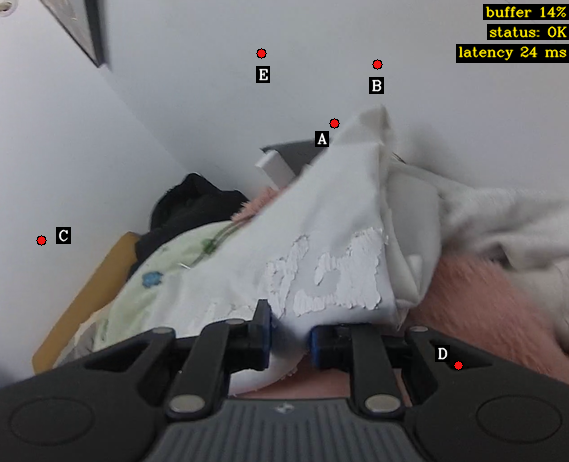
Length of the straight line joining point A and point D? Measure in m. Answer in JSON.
{"estimate_m": 0.333}
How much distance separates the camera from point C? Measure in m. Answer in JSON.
{"estimate_m": 1.174}
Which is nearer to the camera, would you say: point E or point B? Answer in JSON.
{"estimate": "point B"}
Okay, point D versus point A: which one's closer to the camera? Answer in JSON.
{"estimate": "point D"}
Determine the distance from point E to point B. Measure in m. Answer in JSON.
{"estimate_m": 0.164}
